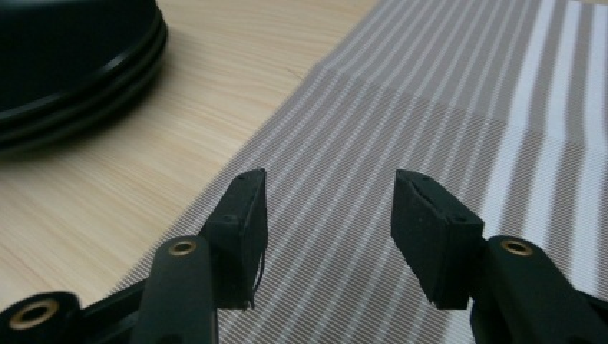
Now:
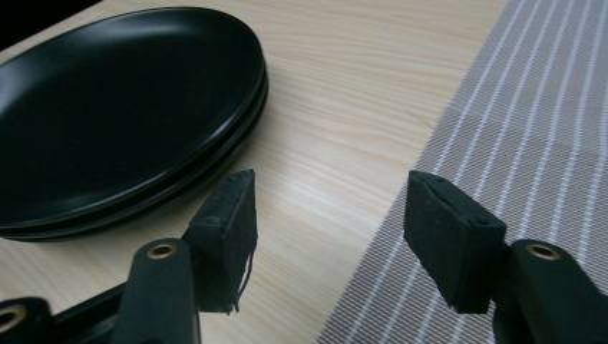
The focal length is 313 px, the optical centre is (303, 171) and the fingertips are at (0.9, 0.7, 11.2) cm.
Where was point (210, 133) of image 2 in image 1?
[102, 65]
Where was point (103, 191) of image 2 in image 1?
out of view
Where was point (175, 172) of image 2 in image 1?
[68, 98]
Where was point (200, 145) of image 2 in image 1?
[91, 73]
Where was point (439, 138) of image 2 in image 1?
[304, 87]
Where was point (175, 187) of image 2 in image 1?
[68, 113]
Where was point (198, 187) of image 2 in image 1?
[94, 116]
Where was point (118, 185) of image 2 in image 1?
[2, 103]
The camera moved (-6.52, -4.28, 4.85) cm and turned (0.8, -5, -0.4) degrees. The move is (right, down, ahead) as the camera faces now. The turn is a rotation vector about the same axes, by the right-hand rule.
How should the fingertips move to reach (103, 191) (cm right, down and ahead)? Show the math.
Same point in image 1: out of view, so can't triangulate
Estimated depth ≈ 14.5 cm
Right of the camera = (x - centre x) · depth / focal length = (103 - 303) · 14.5 / 313 = -9.3 cm
Down from the camera = (y - centre y) · depth / focal length = (191 - 171) · 14.5 / 313 = 0.9 cm
Offset = (right, down, depth) - fingertips = (-9.3, 0.9, 14.5) - (0.9, 0.7, 11.2) = (-10.2, 0.2, 3.3) cm
Would the fingertips close on that exact spot? no
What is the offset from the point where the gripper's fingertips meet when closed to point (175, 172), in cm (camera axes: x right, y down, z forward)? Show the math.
Same point in image 1: (68, 98)
Lens distortion: small
With the camera's turn undone = (68, 98) rotated by (-0.8, 5, 0.4) degrees = (109, 105)
Parallax in y = 105 - 172 = -67 px
Pixels from centre = 105 - 171 = -66 px
Depth = (focal length · move down - pixels from centre · move ahead) / parallax = (313 · (-4.28) - (-66) · 4.85) / (-67) = (-1339.64 - (-320.1)) / (-67) = -1019.54 / (-67) = 15.2 cm
Right of the camera = (x - centre x) · depth / focal length = (175 - 303) · 15.2 / 313 = -6.2 cm
Down from the camera = (y - centre y) · depth / focal length = (172 - 171) · 15.2 / 313 = 0.0 cm
Offset = (right, down, depth) - fingertips = (-6.2, 0.0, 15.2) - (0.9, 0.7, 11.2) = (-7.1, -0.7, 4.0) cm
Would the fingertips close on that exact spot? no
